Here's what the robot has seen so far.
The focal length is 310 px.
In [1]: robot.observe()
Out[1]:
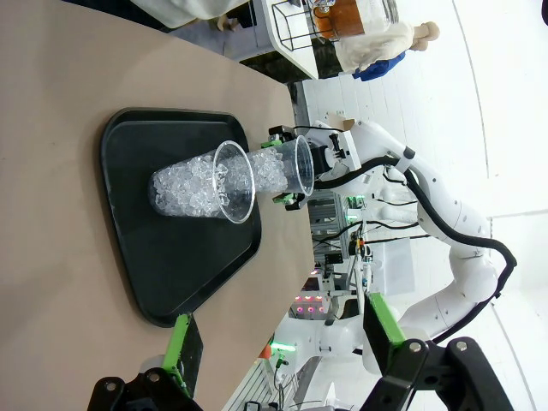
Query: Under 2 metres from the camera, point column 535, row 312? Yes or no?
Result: No
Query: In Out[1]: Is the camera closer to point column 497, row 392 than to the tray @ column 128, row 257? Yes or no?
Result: Yes
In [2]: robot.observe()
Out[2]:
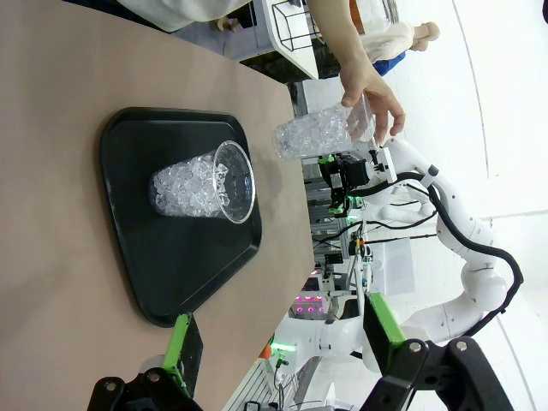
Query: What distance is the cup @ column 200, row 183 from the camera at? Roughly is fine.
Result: It's 0.3 metres away.
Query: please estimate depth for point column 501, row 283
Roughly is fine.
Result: I'd estimate 0.6 metres.
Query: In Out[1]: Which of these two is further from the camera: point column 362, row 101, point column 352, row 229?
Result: Point column 362, row 101, it's more distant.
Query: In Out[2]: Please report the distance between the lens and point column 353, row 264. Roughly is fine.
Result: 2.6 metres or so.
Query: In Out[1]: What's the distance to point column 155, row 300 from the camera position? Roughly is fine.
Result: It's about 0.4 metres away.
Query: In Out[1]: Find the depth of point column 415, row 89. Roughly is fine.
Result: 3.4 metres from the camera.
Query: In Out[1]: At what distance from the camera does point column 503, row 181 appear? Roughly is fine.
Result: Looks like 3.2 metres.
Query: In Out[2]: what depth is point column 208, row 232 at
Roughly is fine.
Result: Approximately 0.5 metres.
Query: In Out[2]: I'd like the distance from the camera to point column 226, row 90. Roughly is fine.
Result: Around 0.6 metres.
